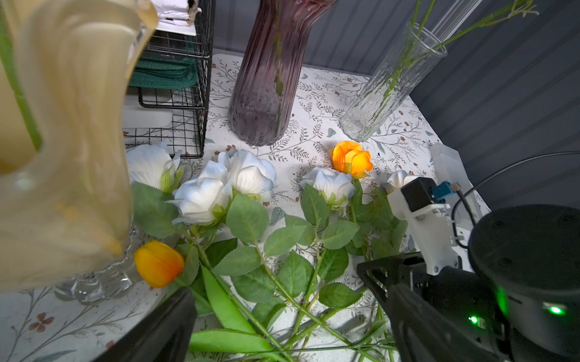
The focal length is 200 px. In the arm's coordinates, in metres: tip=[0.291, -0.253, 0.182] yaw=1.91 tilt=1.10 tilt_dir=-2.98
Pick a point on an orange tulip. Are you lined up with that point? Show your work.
Orange tulip: pixel (160, 263)
Spot straight below the gripper: (242, 313)
Error right in the picture ≈ -0.086 m
Error up in the picture ≈ 0.036 m
Picture right, in the arm's axes = (cos(yaw), sin(yaw)) = (cos(1.91), sin(1.91)) = (-0.333, 0.943)
Picture up, in the arm's axes = (-sin(yaw), cos(yaw)) = (-0.943, -0.333)
Move = error right * picture right + error up * picture up = -0.086 * (-0.333, 0.943) + 0.036 * (-0.943, -0.333) = (-0.005, -0.093) m
Goal = tip + move = (0.291, -0.253) + (-0.005, -0.093) = (0.286, -0.346) m
Length of the move = sqrt((-0.005)^2 + (-0.093)^2) = 0.093 m
Lined up (within 0.02 m)? 0.093 >= 0.02, so no
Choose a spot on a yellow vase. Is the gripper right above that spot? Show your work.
Yellow vase: pixel (81, 40)
Spot straight below the gripper: (242, 313)
Error right in the picture ≈ -0.087 m
Error up in the picture ≈ 0.056 m
Picture right, in the arm's axes = (cos(yaw), sin(yaw)) = (cos(1.91), sin(1.91)) = (-0.333, 0.943)
Picture up, in the arm's axes = (-sin(yaw), cos(yaw)) = (-0.943, -0.333)
Move = error right * picture right + error up * picture up = -0.087 * (-0.333, 0.943) + 0.056 * (-0.943, -0.333) = (-0.024, -0.101) m
Goal = tip + move = (0.291, -0.253) + (-0.024, -0.101) = (0.267, -0.354) m
Length of the move = sqrt((-0.024)^2 + (-0.101)^2) = 0.104 m
Lined up (within 0.02 m)? 0.104 >= 0.02, so no
